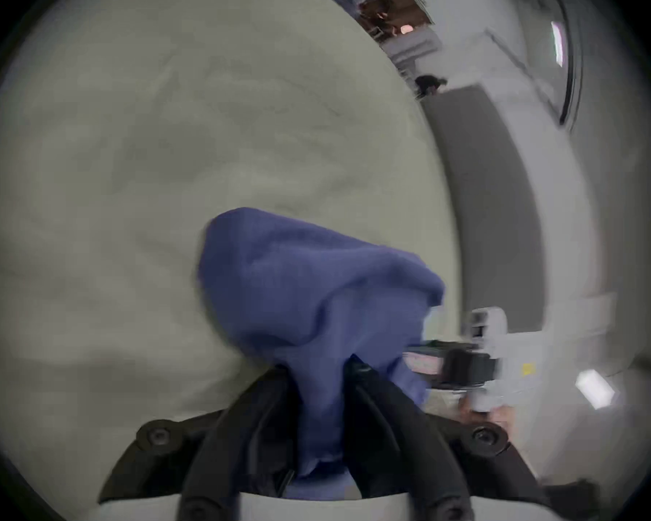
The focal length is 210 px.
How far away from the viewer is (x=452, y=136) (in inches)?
35.87

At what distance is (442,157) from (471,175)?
0.205 m

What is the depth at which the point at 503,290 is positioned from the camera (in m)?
0.702

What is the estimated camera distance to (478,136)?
0.801m

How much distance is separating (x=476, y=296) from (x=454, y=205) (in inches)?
18.29

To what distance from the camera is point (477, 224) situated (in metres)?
0.815

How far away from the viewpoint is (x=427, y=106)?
3.326ft

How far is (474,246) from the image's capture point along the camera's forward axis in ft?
2.695

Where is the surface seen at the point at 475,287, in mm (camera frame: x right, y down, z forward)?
(699, 122, 796)

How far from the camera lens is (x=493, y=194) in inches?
29.98

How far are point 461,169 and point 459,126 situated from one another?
302mm

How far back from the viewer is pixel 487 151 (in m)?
0.774

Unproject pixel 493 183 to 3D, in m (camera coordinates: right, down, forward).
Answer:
(0.833, -0.388, 0.761)

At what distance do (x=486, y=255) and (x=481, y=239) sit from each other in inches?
3.17

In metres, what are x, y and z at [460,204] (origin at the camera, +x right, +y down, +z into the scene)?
(0.680, -0.283, 0.882)

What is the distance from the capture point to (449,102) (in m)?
0.907
